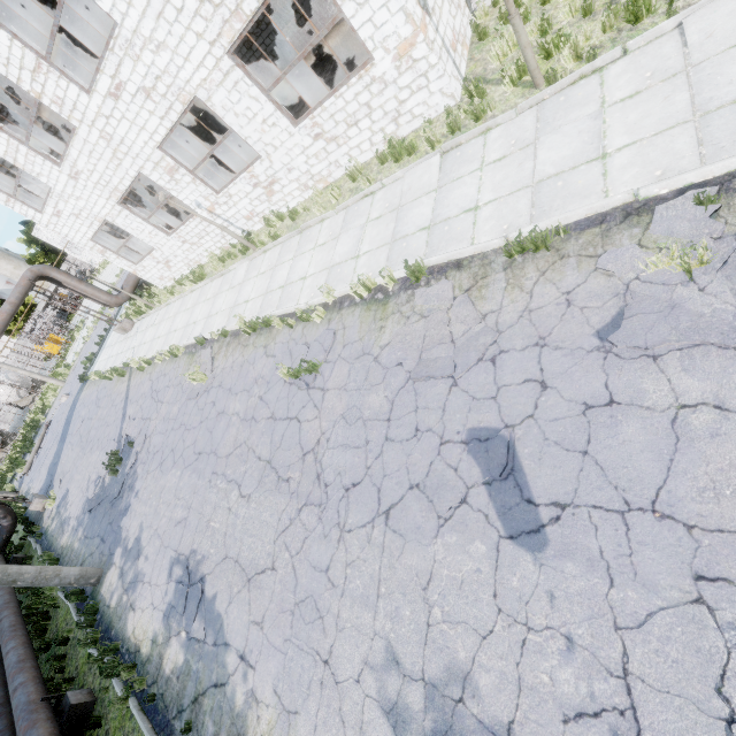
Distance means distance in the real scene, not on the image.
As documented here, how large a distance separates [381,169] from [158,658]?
12.3m

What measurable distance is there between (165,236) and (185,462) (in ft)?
35.4

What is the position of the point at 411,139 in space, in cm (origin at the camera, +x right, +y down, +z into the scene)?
(102, -539, 870)

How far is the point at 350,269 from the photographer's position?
28.6 ft

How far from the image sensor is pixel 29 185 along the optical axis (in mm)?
16781

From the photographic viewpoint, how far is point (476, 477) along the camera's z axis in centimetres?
471

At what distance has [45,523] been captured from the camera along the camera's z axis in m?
17.4

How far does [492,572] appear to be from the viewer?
4172mm

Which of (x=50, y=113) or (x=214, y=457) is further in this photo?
(x=50, y=113)

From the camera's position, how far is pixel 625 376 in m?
4.09

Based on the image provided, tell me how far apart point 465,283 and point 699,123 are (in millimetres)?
3428

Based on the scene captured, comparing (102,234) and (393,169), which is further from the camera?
(102,234)

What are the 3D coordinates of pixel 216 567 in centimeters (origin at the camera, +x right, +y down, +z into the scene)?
(-309, 407, 752)

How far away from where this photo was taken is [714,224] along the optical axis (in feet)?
13.4

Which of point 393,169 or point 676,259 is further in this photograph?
point 393,169

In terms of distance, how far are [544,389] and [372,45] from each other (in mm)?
8127

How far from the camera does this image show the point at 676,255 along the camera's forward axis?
4.11m

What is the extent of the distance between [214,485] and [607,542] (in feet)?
26.5

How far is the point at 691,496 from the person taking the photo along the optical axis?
3355mm

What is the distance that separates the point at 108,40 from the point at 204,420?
31.8 ft

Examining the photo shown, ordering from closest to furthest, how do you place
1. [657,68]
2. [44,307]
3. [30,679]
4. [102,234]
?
1. [657,68]
2. [30,679]
3. [102,234]
4. [44,307]

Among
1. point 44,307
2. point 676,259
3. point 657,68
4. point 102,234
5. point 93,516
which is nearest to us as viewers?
point 676,259

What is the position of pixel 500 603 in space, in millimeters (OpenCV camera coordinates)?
(1444, 2556, 4000)
